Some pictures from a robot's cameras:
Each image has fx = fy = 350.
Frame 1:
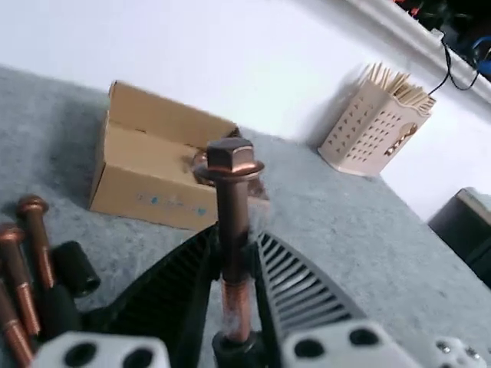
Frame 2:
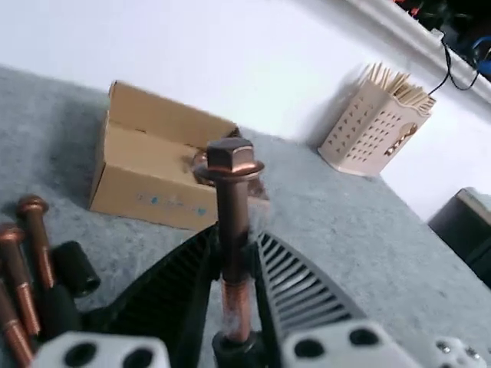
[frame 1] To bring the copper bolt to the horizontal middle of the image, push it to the right.
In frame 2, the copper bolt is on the left.
